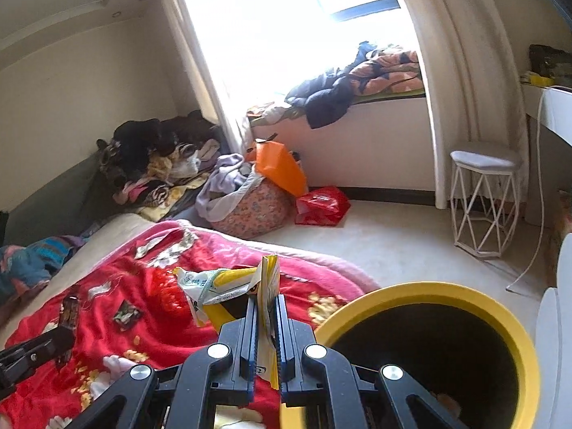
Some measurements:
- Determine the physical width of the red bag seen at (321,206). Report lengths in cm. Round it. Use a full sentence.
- The red bag seen at (321,206) is roughly 37 cm across.
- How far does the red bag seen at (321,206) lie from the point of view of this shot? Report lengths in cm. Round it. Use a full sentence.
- Looking through the camera, the red bag seen at (321,206) is about 153 cm away.
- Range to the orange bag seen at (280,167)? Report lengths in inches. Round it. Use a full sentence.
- In this image, the depth of the orange bag seen at (280,167) is roughly 62 in.
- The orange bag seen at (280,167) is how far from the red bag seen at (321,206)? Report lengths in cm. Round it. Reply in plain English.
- Straight-line distance, the red bag seen at (321,206) to the orange bag seen at (280,167): 36 cm.
